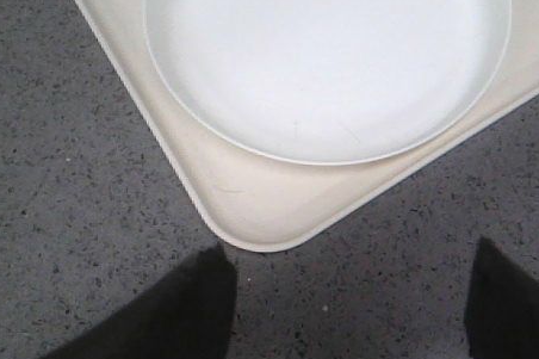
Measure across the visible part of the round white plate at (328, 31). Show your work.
Physical size: about 18.1 cm
Edge pixels: (147, 32), (508, 32)
Size in pixels = 508 - 147 = 361 px
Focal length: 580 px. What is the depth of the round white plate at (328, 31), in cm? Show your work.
Depth = focal length * physical size / size in pixels = 580 * 18.1 / 361 = 29.1 cm
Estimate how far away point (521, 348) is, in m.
0.094
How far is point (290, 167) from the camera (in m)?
0.282
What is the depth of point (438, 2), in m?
0.318
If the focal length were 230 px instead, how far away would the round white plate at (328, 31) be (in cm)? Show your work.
Depth = focal length * physical size / size in pixels = 230 * 18.1 / 361 = 11.5 cm
